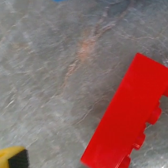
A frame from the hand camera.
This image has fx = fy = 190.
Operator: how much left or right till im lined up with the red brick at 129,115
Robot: Right: 1 cm
